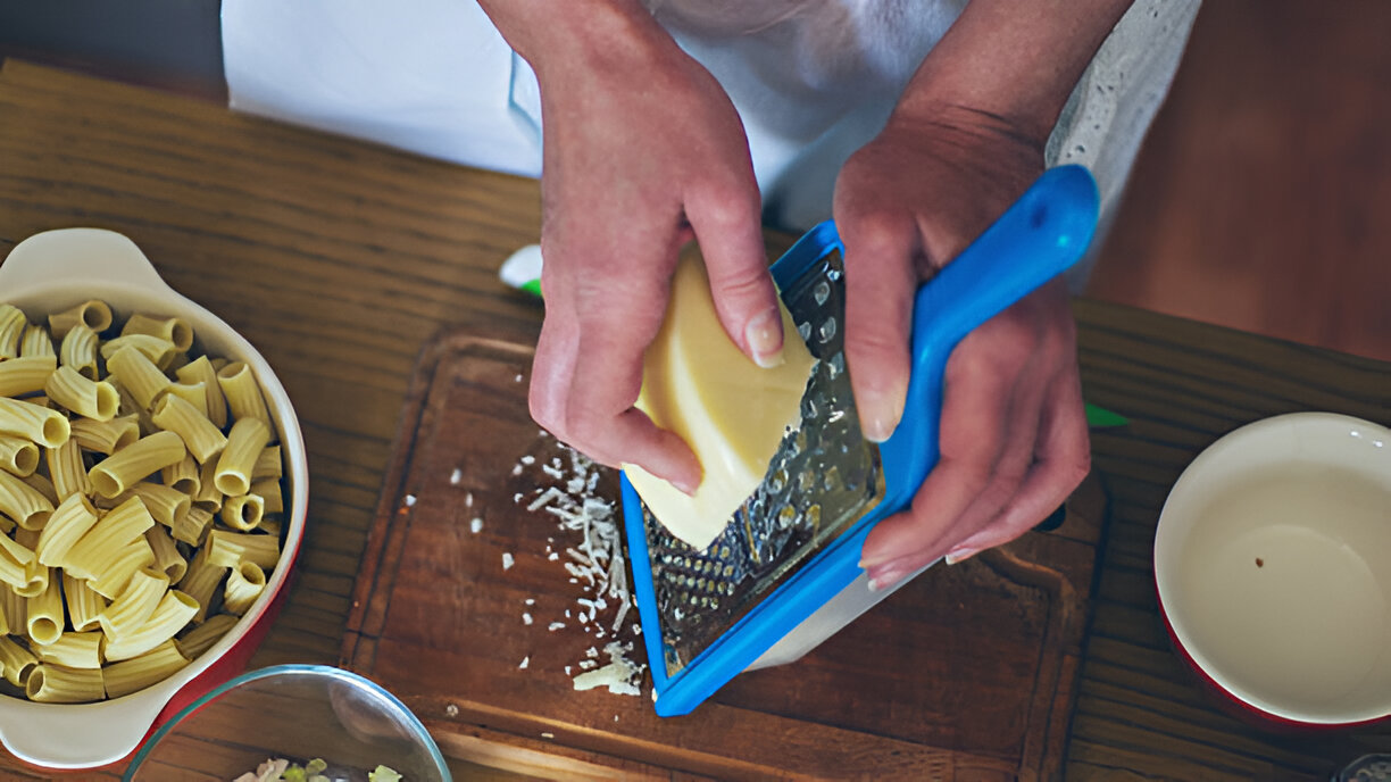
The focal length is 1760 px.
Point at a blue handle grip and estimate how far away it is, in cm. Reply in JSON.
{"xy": [981, 299], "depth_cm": 58.6}
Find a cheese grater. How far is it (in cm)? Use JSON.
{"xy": [831, 458], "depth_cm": 68.4}
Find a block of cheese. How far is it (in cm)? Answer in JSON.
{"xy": [714, 408], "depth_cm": 63.8}
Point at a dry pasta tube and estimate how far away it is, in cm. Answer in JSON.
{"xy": [136, 463], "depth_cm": 71.7}
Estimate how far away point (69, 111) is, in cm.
82.6
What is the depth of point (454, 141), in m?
0.861
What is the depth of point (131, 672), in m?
0.706
